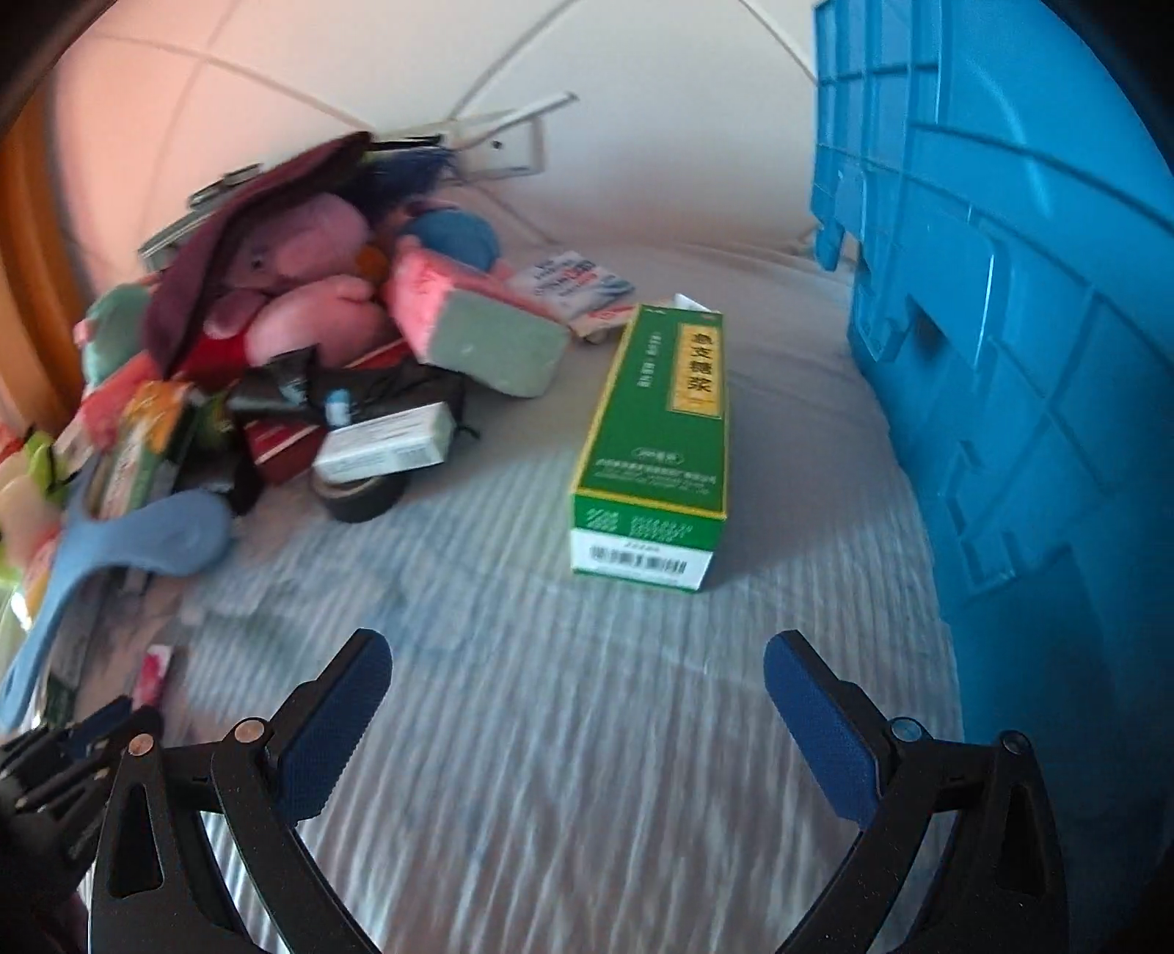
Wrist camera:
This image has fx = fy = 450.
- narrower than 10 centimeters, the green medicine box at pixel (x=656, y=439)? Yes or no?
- Yes.
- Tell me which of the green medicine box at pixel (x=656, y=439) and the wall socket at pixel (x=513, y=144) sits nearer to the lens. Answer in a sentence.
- Checking the green medicine box at pixel (x=656, y=439) against the wall socket at pixel (x=513, y=144), the one with less depth is the green medicine box.
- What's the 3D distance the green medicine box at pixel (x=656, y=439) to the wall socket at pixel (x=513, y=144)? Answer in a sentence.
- Measured in 3D, the distance from the green medicine box at pixel (x=656, y=439) to the wall socket at pixel (x=513, y=144) is 44.5 centimeters.
